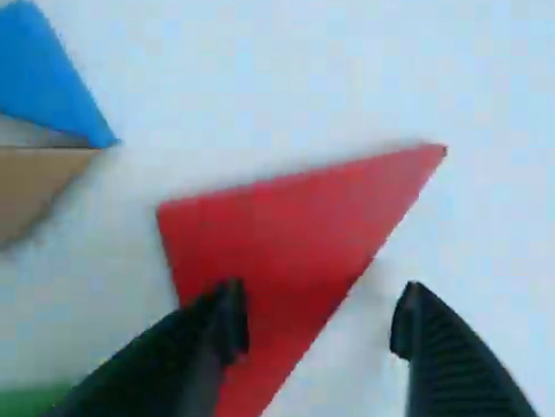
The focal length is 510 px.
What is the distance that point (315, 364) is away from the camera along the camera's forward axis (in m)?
0.13

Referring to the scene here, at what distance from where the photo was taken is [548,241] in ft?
0.41

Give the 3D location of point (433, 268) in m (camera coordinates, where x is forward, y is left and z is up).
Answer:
(0.126, -0.038, -0.015)

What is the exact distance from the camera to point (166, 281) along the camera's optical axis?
0.13 m

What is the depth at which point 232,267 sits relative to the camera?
0.12 m

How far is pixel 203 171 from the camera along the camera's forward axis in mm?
121

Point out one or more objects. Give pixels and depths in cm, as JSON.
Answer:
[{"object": "red triangle", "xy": [296, 250], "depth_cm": 12.5}]

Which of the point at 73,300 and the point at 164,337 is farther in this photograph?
the point at 73,300

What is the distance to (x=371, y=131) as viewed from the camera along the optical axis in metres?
0.12

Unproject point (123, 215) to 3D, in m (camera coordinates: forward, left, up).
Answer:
(0.123, 0.037, -0.002)

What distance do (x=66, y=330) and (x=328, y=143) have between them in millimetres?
79

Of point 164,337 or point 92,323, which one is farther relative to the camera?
point 92,323

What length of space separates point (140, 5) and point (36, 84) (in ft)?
0.09

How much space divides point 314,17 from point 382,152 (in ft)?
0.11

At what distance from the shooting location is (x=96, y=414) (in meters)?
0.08

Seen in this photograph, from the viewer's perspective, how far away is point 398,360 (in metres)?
0.13
